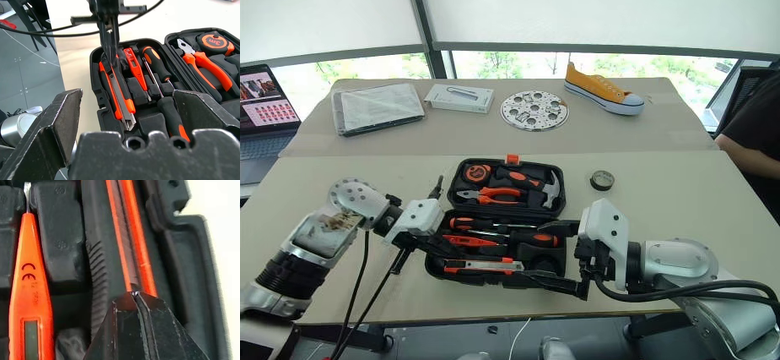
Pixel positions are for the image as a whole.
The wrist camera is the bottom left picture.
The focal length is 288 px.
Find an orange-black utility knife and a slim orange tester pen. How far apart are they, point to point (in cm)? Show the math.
Orange-black utility knife: at (112, 220), depth: about 12.4 cm
Slim orange tester pen: at (28, 351), depth: about 10.9 cm
Difference across the image: about 6.2 cm
Depth difference = 12.4 - 10.9 = 1.5 cm
Total distance = sqrt(difference across the image^2 + depth difference^2) = sqrt(6.2^2 + 1.5^2) = 6.4 cm
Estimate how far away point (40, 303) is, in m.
0.117
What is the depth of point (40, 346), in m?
0.111
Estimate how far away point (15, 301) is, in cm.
11.5
